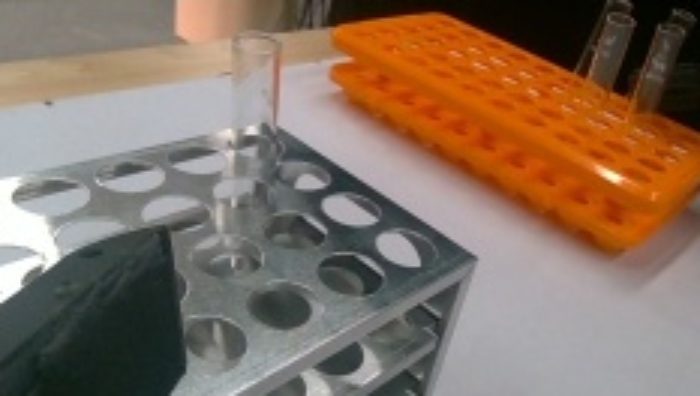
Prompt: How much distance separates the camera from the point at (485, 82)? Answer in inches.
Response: 16.2 in

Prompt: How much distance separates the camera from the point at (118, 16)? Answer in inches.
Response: 95.7 in

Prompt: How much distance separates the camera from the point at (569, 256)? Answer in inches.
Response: 13.5 in

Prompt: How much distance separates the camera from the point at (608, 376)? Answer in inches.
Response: 10.5 in

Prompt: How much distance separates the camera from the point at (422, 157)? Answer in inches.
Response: 16.3 in

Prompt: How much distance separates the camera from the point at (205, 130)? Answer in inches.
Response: 15.5 in

